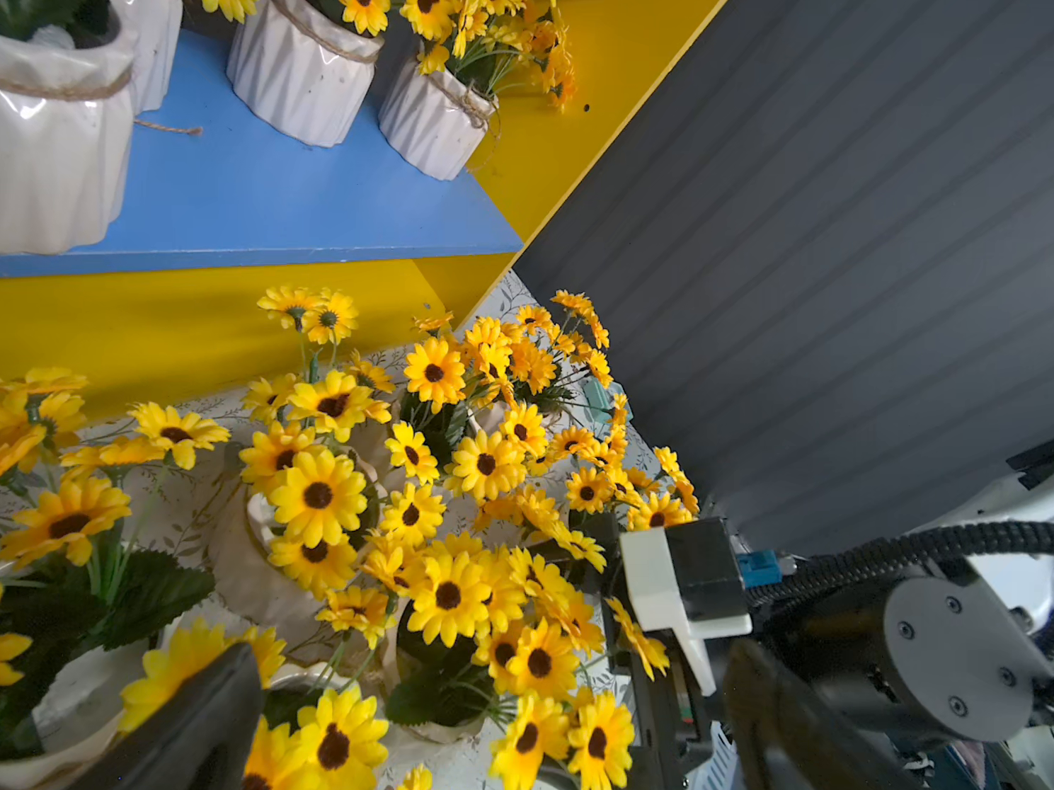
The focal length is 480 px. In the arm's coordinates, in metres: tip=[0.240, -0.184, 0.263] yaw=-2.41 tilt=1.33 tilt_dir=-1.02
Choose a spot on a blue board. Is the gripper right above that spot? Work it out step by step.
Blue board: at (238, 195)
Going straight down, the gripper lands at: (285, 775)
Gap right in the picture ≈ -0.115 m
Gap up in the picture ≈ 0.249 m
Picture right, in the arm's axes = (cos(yaw), sin(yaw)) = (cos(-2.41), sin(-2.41)) = (-0.744, -0.668)
Picture up, in the arm's axes = (-sin(yaw), cos(yaw)) = (0.668, -0.744)
Move = gap right × picture right + gap up × picture up = -0.115 × (-0.744, -0.668) + 0.249 × (0.668, -0.744) = (0.252, -0.108) m
Target = tip + move = (0.240, -0.184) + (0.252, -0.108) = (0.492, -0.292) m
Distance to move = √(0.252² + (-0.108)²) = 0.274 m
Lined up (within 0.02 m)? 0.274 ≥ 0.02, so no
